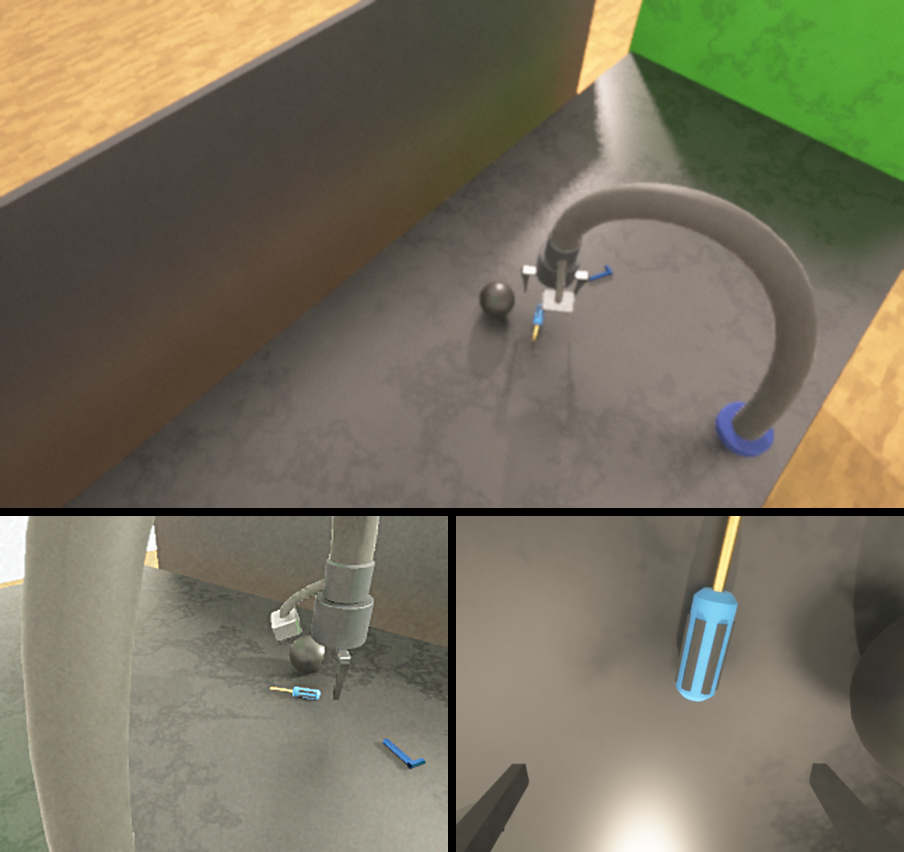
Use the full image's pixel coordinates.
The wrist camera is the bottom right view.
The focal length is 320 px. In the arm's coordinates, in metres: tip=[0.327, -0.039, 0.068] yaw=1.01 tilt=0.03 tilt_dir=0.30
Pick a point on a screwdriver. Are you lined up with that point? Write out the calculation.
Screwdriver: pixel (711, 621)
Spot straight below the gripper: (666, 706)
Offset right in the image ≈ 0.015 m
Offset up in the image ≈ 0.042 m
Image right, in the arm's axes = (cos(yaw), sin(yaw)) = (cos(1.01), sin(1.01)) = (0.532, 0.847)
Image up, in the arm's axes = (-sin(yaw), cos(yaw)) = (-0.847, 0.532)
Move = offset right · image right + offset up · image up = 0.015 · (0.532, 0.847) + 0.042 · (-0.847, 0.532) = (-0.028, 0.035) m
Goal = tip + move = (0.327, -0.039) + (-0.028, 0.035) = (0.299, -0.004) m
Length of the move = √((-0.028)² + 0.035²) = 0.045 m
Lined up (within 0.02 m)? 0.045 ≥ 0.02, so no
